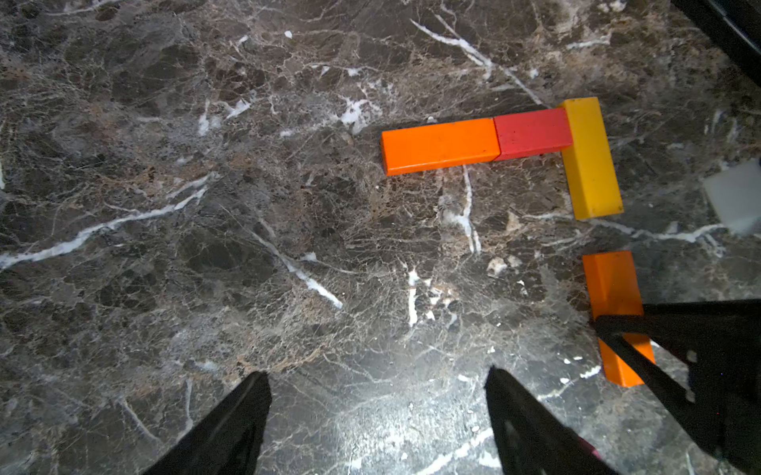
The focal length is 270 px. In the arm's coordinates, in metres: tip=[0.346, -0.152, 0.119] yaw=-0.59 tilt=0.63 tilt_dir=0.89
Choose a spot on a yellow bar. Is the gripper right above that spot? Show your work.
Yellow bar: pixel (587, 160)
Going straight down, the gripper lands at: (364, 327)
Error right in the picture ≈ 0.176 m
Error up in the picture ≈ 0.119 m
Picture right, in the arm's axes = (cos(yaw), sin(yaw)) = (cos(-0.59), sin(-0.59)) = (0.831, -0.556)
Picture up, in the arm's axes = (-sin(yaw), cos(yaw)) = (0.556, 0.831)
Move = error right × picture right + error up × picture up = 0.176 × (0.831, -0.556) + 0.119 × (0.556, 0.831) = (0.212, 0.001) m
Target = tip + move = (0.346, -0.152) + (0.212, 0.001) = (0.558, -0.151) m
Length of the move = √(0.212² + 0.001²) = 0.212 m
Lined up (within 0.02 m)? 0.212 ≥ 0.02, so no
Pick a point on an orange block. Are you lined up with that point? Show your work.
Orange block: pixel (440, 145)
Going straight down, the gripper lands at: (364, 327)
Error right in the picture ≈ 0.057 m
Error up in the picture ≈ 0.127 m
Picture right, in the arm's axes = (cos(yaw), sin(yaw)) = (cos(-0.59), sin(-0.59)) = (0.831, -0.556)
Picture up, in the arm's axes = (-sin(yaw), cos(yaw)) = (0.556, 0.831)
Move = error right × picture right + error up × picture up = 0.057 × (0.831, -0.556) + 0.127 × (0.556, 0.831) = (0.118, 0.074) m
Target = tip + move = (0.346, -0.152) + (0.118, 0.074) = (0.464, -0.078) m
Length of the move = √(0.118² + 0.074²) = 0.139 m
Lined up (within 0.02 m)? 0.139 ≥ 0.02, so no
